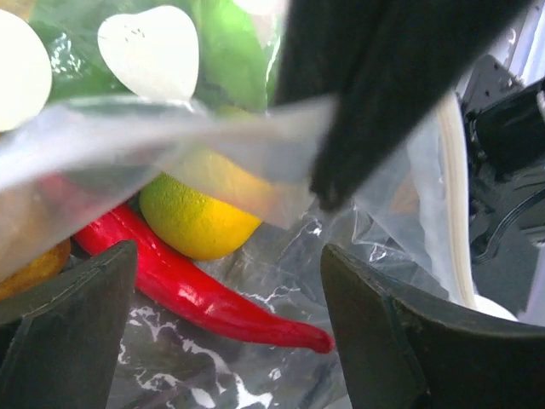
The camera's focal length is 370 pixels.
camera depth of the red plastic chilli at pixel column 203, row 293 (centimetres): 15.8
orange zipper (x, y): Not in the image.
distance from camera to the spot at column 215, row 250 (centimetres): 16.6
